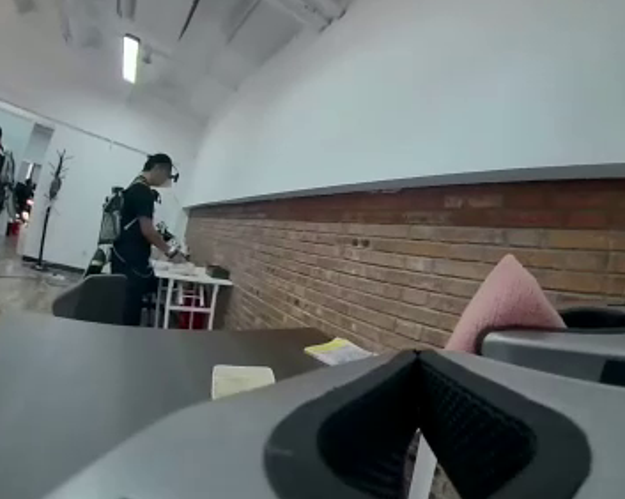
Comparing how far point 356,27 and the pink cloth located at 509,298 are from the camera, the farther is point 356,27.
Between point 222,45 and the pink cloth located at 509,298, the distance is 4.008 m.
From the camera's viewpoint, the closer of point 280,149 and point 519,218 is point 519,218.
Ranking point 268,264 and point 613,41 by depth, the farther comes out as point 268,264.
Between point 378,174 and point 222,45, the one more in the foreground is point 378,174.
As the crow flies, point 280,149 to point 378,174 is 1.022 m.
